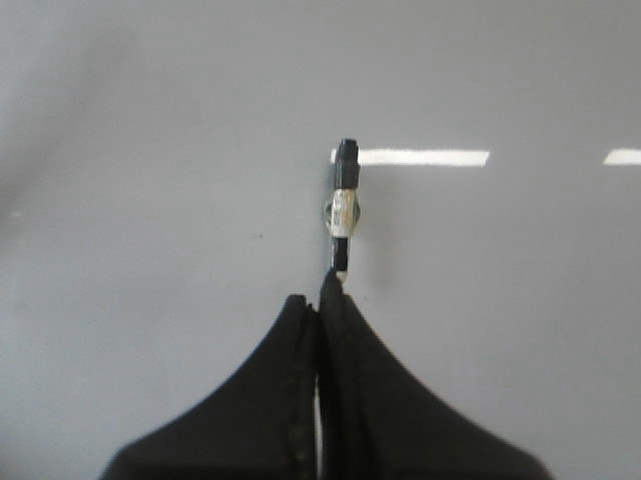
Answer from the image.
[INFO] the surface at (138, 122) depth estimate: 16.0 inches
[INFO] the surface at (16, 47)–the surface at (138, 122) distance: 4.5 inches
[INFO] depth of the board located at (150, 199): 16.1 inches
[INFO] the marker located at (345, 195) / the board located at (150, 199) distance: 6.4 inches
[INFO] viewer distance to the surface at (534, 130): 16.3 inches
